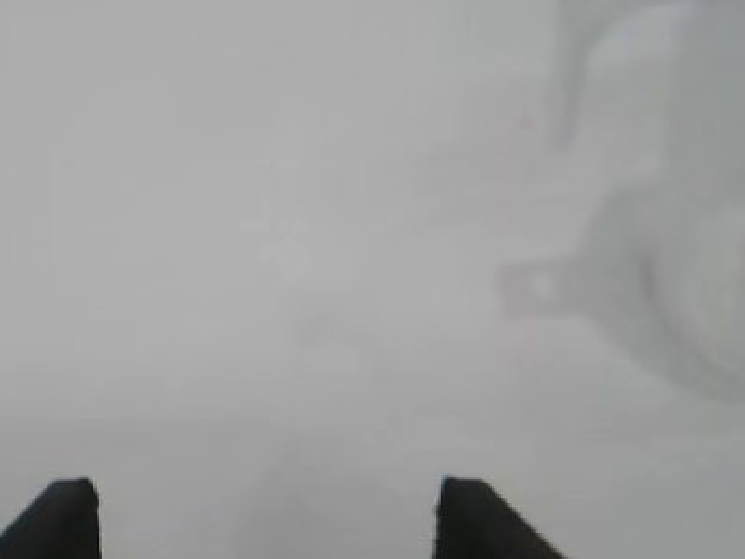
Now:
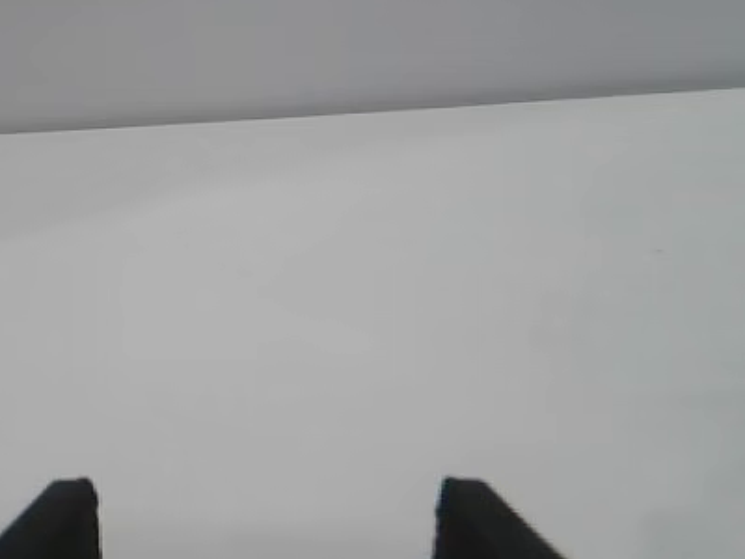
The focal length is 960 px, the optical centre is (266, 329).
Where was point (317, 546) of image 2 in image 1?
out of view
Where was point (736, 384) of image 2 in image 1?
[428, 140]
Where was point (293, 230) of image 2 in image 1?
out of view
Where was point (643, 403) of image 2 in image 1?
[324, 173]
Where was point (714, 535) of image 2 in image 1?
[379, 303]
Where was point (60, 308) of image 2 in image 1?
out of view
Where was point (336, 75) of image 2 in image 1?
out of view
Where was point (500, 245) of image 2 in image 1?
[195, 24]
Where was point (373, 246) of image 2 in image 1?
[53, 42]
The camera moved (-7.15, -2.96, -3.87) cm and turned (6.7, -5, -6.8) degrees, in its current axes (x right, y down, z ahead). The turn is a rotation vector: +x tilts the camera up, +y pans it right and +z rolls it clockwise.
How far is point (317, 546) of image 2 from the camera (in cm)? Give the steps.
In image 1: out of view, so can't triangulate
Depth by eye ~ 25.7 cm
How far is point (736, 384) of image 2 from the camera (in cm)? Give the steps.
In image 1: (428, 140)
Lens distortion: small
Without the rotation = (428, 140) rotated by (-6.7, 5, 6.8) degrees = (527, 277)
Parallax in x = 527 - 736 = -209 px
Pixels from centre = 527 - 266 = 261 px
Depth = (focal length * move right - pixels from centre * move ahead) / parallax = (960 * (-7.15) - 261 * (-3.87)) / (-209) = (-6864 - (-1010.07)) / (-209) = -5853.93 / (-209) = 28.0 cm
